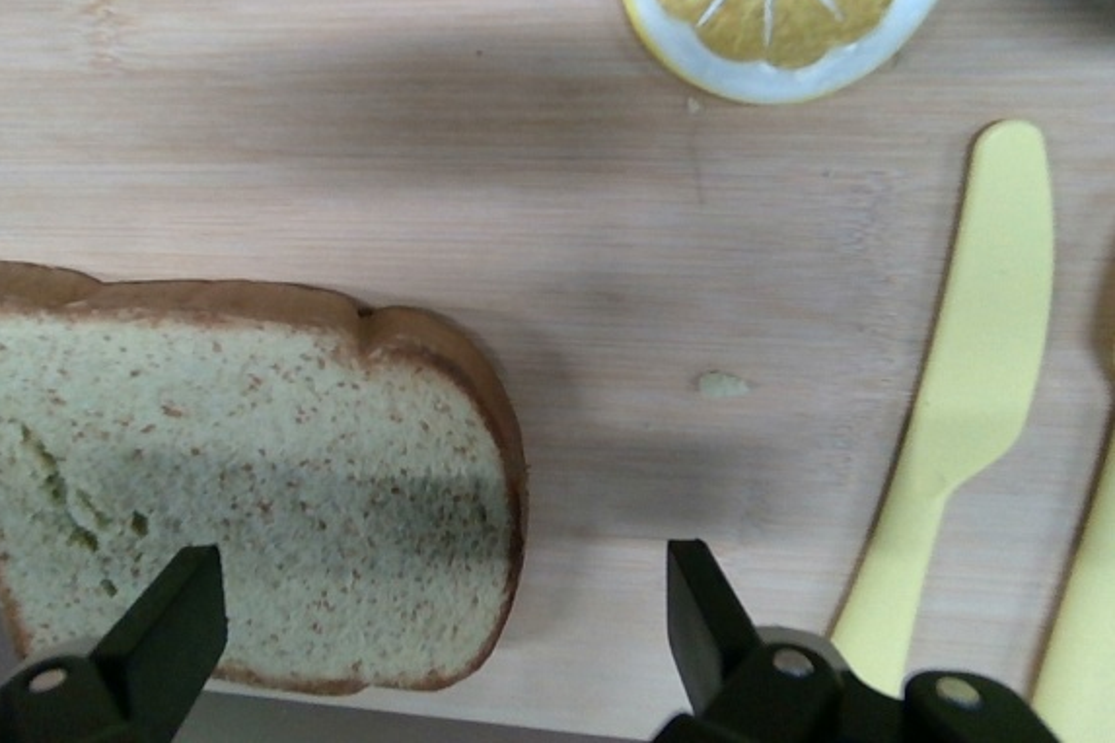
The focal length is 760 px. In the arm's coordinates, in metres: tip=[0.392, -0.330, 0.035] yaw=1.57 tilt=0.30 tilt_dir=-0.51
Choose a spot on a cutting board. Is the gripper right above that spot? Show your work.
Cutting board: pixel (287, 43)
Where the gripper would land: (455, 523)
Offset right in the image ~ -0.035 m
Offset up in the image ~ 0.104 m
Image right, in the arm's axes = (cos(yaw), sin(yaw)) = (cos(1.57), sin(1.57)) = (0.001, 1.000)
Image up, in the arm's axes = (-sin(yaw), cos(yaw)) = (-1.000, 0.001)
Move = offset right * image right + offset up * image up = -0.035 * (0.001, 1.000) + 0.104 * (-1.000, 0.001) = (-0.104, -0.035) m
Goal = tip + move = (0.392, -0.330) + (-0.104, -0.035) = (0.288, -0.365) m
Distance to move = sqrt((-0.104)**2 + (-0.035)**2) = 0.110 m
Lined up (within 0.02 m)? 0.110 >= 0.02, so no
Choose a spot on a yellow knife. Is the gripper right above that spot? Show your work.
Yellow knife: pixel (979, 378)
Where the gripper would land: (455, 523)
Offset right in the image ~ 0.110 m
Offset up in the image ~ 0.038 m
Image right, in the arm's axes = (cos(yaw), sin(yaw)) = (cos(1.57), sin(1.57)) = (0.001, 1.000)
Image up, in the arm's axes = (-sin(yaw), cos(yaw)) = (-1.000, 0.001)
Move = offset right * image right + offset up * image up = 0.110 * (0.001, 1.000) + 0.038 * (-1.000, 0.001) = (-0.038, 0.110) m
Goal = tip + move = (0.392, -0.330) + (-0.038, 0.110) = (0.354, -0.220) m
Distance to move = sqrt((-0.038)**2 + 0.110**2) = 0.116 m
Lined up (within 0.02 m)? 0.116 >= 0.02, so no
